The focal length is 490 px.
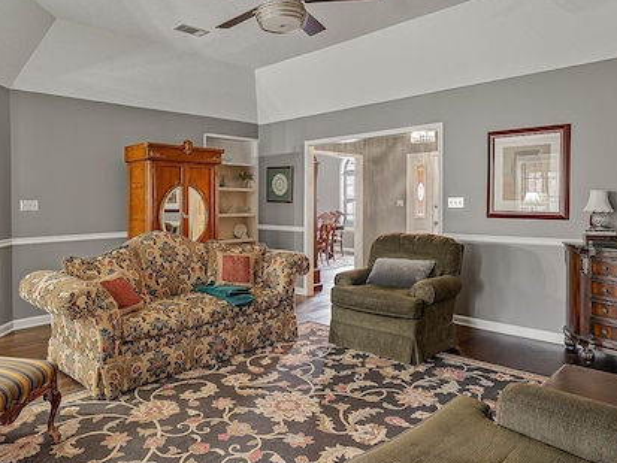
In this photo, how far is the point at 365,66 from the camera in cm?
537

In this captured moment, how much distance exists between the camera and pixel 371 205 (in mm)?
8905

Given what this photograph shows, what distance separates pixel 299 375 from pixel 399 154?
567cm

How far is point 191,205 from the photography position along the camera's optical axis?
5757 millimetres

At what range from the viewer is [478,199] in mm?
5129

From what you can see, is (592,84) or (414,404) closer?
(414,404)

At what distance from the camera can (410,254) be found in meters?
4.69

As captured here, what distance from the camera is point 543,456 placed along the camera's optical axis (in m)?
1.70

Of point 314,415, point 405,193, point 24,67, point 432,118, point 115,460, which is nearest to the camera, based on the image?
point 115,460

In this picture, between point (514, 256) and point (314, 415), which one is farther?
point (514, 256)

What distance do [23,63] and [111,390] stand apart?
10.6 feet

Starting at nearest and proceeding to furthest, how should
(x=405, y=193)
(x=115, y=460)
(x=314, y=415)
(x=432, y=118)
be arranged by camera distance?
(x=115, y=460)
(x=314, y=415)
(x=432, y=118)
(x=405, y=193)

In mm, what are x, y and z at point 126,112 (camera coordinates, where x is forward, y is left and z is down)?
(5520, 2152, -1403)

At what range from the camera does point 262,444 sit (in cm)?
265

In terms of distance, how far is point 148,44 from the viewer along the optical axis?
4.89m

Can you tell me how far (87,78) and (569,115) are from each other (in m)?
4.70

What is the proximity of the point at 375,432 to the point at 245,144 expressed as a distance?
16.6 ft

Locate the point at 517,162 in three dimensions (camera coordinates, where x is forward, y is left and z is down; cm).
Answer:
(486, -196, -67)

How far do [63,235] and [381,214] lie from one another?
5422 mm

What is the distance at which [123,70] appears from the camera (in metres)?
5.08

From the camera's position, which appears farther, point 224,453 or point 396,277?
point 396,277

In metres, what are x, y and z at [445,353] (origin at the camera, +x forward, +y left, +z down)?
(4.30, -1.12, 1.00)

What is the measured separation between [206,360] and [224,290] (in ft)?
1.87
